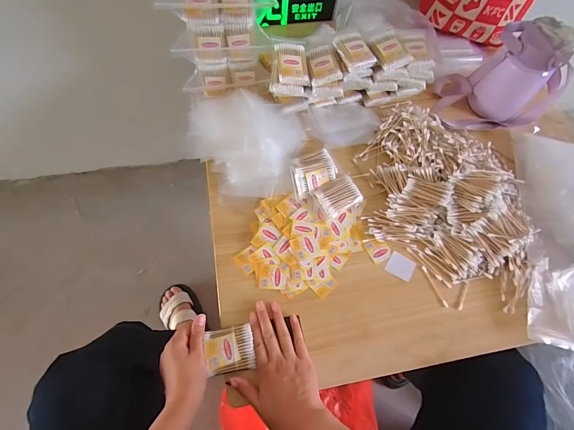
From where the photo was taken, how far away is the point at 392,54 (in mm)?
560

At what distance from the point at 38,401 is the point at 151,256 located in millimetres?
632

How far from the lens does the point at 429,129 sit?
1.973 ft

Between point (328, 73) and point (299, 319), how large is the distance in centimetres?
42.9

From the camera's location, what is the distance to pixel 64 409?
41.1 cm

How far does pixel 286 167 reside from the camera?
1.771ft

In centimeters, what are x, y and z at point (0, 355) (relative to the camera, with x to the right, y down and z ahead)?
(-83.8, 41.3, 90.2)

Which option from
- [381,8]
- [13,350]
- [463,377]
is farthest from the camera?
[13,350]

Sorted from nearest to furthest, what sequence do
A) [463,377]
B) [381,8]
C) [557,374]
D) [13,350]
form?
[463,377], [381,8], [557,374], [13,350]

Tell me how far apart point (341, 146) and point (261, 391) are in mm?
439

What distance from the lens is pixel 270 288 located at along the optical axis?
1.618 ft

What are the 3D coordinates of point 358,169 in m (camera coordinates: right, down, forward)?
(0.138, -0.087, 0.592)

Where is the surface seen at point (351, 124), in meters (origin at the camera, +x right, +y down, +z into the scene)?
(0.131, -0.184, 0.624)

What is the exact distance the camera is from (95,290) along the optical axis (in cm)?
97.0

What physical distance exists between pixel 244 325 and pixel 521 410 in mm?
400

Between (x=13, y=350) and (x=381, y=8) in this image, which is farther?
(x=13, y=350)

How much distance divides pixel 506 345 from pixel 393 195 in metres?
0.28

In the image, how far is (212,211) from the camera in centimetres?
55.1

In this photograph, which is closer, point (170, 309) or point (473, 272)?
point (473, 272)

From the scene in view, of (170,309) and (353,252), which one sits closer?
(353,252)

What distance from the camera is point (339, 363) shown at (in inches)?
17.72

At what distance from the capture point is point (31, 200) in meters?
1.04

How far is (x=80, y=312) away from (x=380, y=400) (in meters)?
0.91
